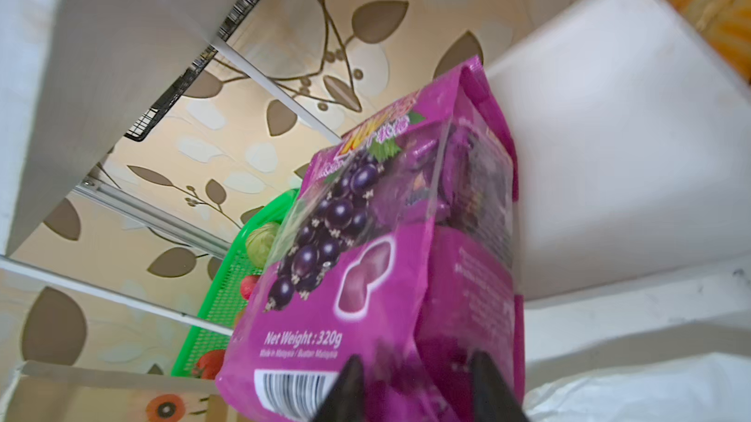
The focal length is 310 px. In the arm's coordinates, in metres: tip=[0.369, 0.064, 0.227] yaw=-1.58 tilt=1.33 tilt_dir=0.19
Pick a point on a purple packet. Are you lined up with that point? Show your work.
Purple packet: at (387, 281)
Going straight down, the gripper lands at: (415, 371)
Offset right in the picture ≈ 0.001 m
Offset up in the picture ≈ 0.022 m
Picture right, in the arm's axes = (cos(yaw), sin(yaw)) = (cos(-1.58), sin(-1.58)) = (-0.009, -1.000)
Picture up, in the arm's axes = (-sin(yaw), cos(yaw)) = (1.000, -0.009)
Move = offset right * picture right + offset up * picture up = 0.001 * (-0.009, -1.000) + 0.022 * (1.000, -0.009) = (0.022, -0.001) m
Goal = tip + move = (0.369, 0.064) + (0.022, -0.001) = (0.391, 0.063) m
Length of the move = sqrt(0.022^2 + (-0.001)^2) = 0.022 m
Lined up (within 0.02 m)? 0.022 >= 0.02, so no
